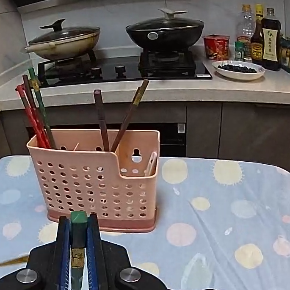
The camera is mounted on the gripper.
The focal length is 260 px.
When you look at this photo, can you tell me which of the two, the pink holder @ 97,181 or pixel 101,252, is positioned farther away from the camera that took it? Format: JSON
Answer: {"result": "pink holder @ 97,181"}
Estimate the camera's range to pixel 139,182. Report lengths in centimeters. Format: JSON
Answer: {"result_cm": 35.4}
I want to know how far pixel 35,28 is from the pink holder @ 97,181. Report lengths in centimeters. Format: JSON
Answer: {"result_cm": 127.2}
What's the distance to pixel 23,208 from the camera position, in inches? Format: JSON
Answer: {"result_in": 17.2}
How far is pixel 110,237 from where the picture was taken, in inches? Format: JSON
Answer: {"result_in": 15.3}
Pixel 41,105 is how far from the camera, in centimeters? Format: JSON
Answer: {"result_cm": 38.0}
